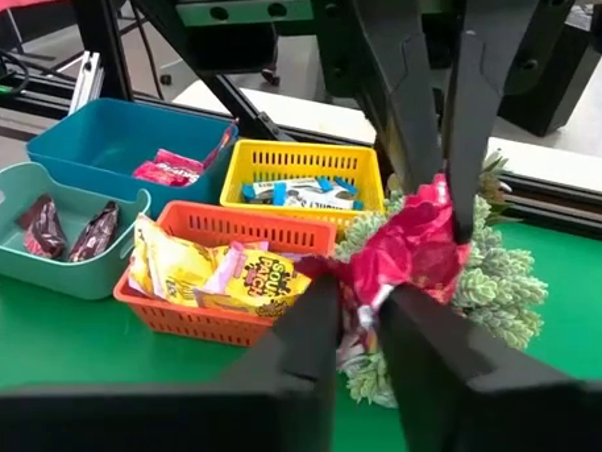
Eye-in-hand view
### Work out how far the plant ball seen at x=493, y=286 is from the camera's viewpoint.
9.0 inches

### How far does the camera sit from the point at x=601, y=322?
15.0 inches

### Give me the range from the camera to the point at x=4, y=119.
80.8 inches

